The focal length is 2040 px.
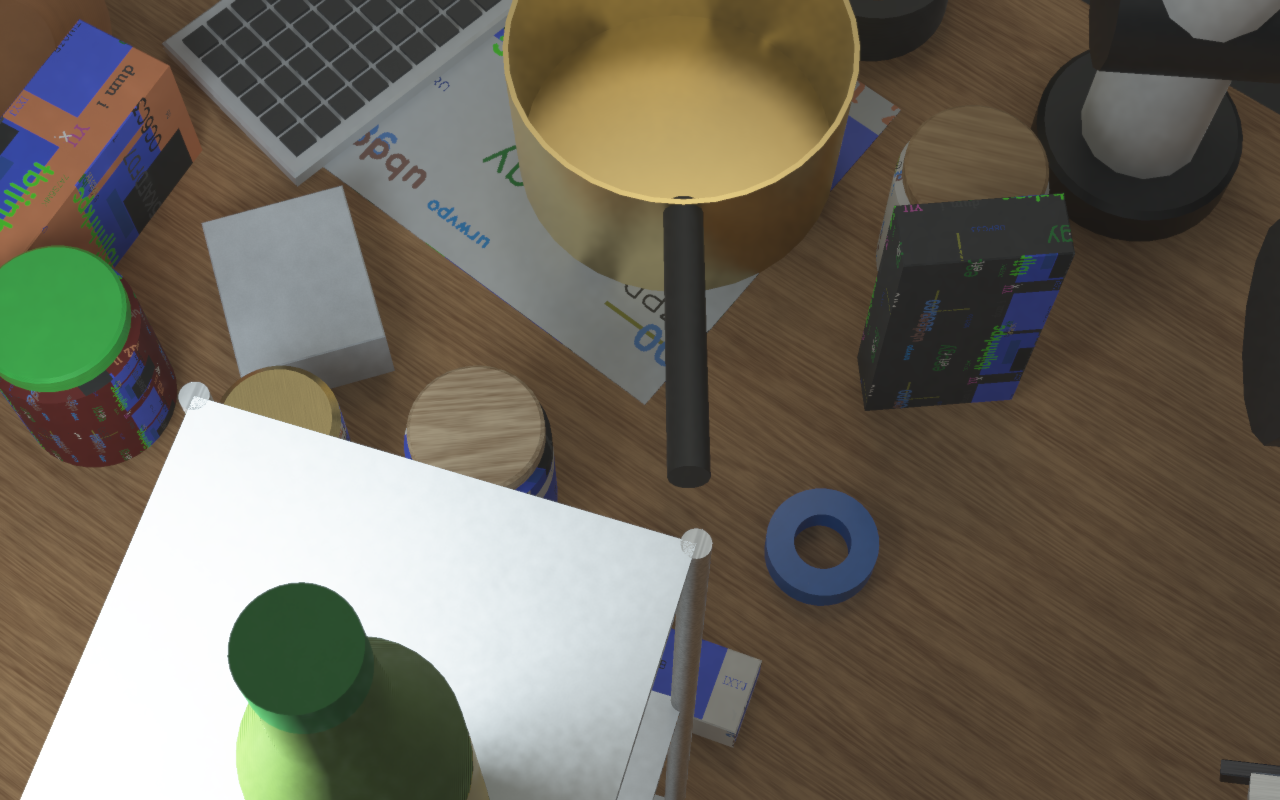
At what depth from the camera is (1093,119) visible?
3.905 ft

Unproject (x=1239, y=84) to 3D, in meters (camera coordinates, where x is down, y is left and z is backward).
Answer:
(-0.325, -0.617, -2.101)

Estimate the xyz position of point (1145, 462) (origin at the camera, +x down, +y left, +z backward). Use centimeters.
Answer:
(3.6, -29.0, -117.0)

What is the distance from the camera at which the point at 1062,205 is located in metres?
1.02

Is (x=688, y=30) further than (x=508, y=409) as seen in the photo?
Yes

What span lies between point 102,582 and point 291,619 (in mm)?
731

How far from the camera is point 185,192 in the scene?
1.24 meters

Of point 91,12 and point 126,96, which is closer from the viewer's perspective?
point 126,96

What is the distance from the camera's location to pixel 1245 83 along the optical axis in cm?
210.2

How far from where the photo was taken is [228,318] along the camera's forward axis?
115.0 cm

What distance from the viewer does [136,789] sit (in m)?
0.66

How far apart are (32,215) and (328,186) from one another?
18.9cm

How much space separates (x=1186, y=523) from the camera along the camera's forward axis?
1.16m

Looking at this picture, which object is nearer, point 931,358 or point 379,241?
point 931,358

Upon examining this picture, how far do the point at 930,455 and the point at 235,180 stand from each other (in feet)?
1.48

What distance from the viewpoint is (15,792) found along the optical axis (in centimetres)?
109.5

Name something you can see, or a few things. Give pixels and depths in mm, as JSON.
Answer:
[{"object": "box", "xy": [298, 289], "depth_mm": 1157}]

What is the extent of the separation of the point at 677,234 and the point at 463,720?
58.9 cm
